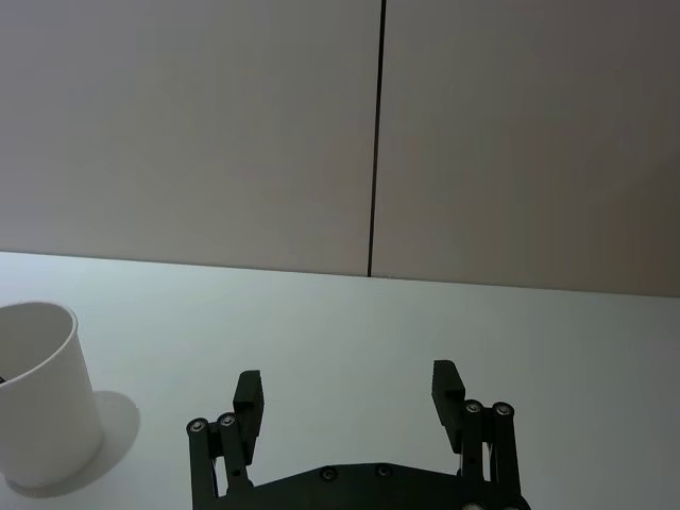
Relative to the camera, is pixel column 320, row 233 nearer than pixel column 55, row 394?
No
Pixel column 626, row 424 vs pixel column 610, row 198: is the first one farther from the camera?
No
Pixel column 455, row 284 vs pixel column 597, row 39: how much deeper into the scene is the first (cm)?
About 15.5 centimetres.
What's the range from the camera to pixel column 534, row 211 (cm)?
Maybe 52.7 centimetres.
